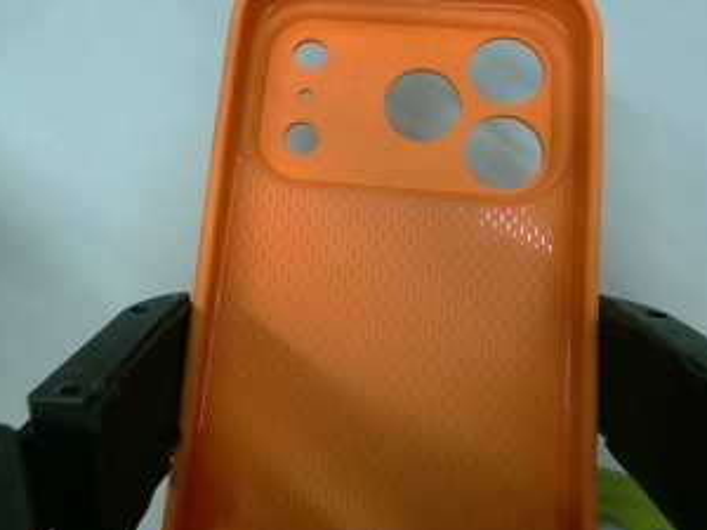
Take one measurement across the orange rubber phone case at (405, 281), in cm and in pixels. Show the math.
Actual size ≈ 6.7 cm
Endpoints: (200, 279), (595, 284)
Apparent size = √((595 − 200)² + (284 − 279)²) = 395 px
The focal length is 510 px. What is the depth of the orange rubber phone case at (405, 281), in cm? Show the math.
Depth = focal length × actual size ÷ apparent size = 510 × 6.7 ÷ 395 = 8.7 cm
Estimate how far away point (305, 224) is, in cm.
9.3
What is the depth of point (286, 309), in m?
0.091
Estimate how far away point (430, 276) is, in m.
0.091
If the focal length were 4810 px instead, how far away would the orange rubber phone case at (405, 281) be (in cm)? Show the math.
Depth = focal length × actual size ÷ apparent size = 4810 × 6.7 ÷ 395 = 81.6 cm
